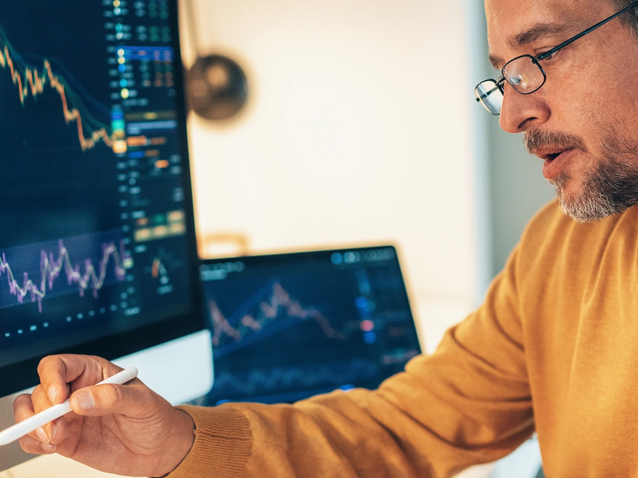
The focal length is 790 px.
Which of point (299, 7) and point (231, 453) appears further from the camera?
point (299, 7)

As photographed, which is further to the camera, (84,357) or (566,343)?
(566,343)

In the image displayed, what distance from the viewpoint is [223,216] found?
184 centimetres

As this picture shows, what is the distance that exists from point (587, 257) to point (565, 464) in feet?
0.82

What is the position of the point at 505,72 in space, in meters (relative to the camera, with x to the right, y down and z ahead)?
(0.20, -0.18, 0.86)

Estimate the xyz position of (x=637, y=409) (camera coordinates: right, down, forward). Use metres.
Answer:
(0.34, 0.18, 0.85)

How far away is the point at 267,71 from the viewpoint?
1756 millimetres

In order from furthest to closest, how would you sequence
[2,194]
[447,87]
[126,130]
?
[447,87] > [126,130] > [2,194]

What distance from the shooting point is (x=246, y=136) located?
1791 millimetres

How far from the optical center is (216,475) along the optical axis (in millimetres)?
807

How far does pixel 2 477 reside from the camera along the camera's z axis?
999 millimetres

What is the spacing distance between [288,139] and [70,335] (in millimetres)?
1014

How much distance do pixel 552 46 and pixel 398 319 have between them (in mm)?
565

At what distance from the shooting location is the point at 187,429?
80cm

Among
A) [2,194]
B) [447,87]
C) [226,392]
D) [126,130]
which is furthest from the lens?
[447,87]

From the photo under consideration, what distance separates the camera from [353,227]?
69.2 inches

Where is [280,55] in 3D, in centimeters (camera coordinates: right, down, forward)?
(-8, -40, 174)

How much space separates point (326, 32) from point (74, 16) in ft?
3.04

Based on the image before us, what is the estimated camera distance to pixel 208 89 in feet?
5.53

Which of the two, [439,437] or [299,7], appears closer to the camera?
[439,437]

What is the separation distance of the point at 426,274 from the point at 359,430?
84cm

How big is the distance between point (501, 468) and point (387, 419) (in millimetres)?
214

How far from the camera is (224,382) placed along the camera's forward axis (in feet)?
3.89
